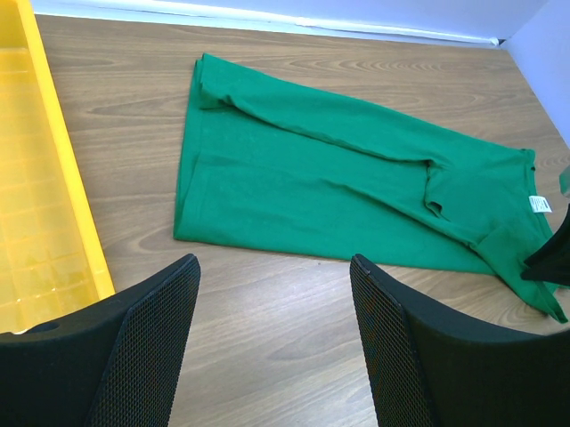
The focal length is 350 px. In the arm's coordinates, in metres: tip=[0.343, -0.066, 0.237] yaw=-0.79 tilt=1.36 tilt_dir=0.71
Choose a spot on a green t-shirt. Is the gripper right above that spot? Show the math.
Green t-shirt: at (294, 168)
Where the gripper would land: (205, 331)
Gap right in the picture: about 0.092 m
Gap up in the picture: about 0.206 m
Picture right, in the arm's axes = (cos(yaw), sin(yaw)) = (cos(-0.79), sin(-0.79)) = (0.704, -0.710)
Picture up, in the arm's axes = (-sin(yaw), cos(yaw)) = (0.710, 0.704)
Move = gap right * picture right + gap up * picture up = 0.092 * (0.704, -0.710) + 0.206 * (0.710, 0.704) = (0.211, 0.080) m
Goal = tip + move = (0.343, -0.066) + (0.211, 0.080) = (0.554, 0.014) m
Distance to move = sqrt(0.211^2 + 0.080^2) = 0.226 m
Lined up (within 0.02 m)? 0.226 >= 0.02, so no
